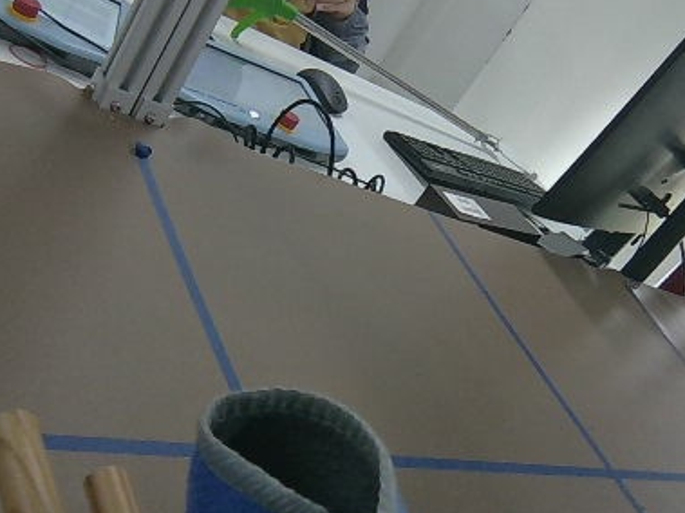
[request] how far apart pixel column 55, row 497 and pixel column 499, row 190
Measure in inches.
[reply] 55.3 in
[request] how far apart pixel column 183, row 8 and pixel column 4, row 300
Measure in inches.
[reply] 12.7 in
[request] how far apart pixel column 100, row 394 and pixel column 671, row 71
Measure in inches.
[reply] 34.6 in
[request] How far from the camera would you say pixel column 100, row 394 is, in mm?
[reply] 478 mm
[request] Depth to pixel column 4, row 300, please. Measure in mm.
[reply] 496 mm
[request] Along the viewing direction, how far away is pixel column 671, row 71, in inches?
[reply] 42.4 in
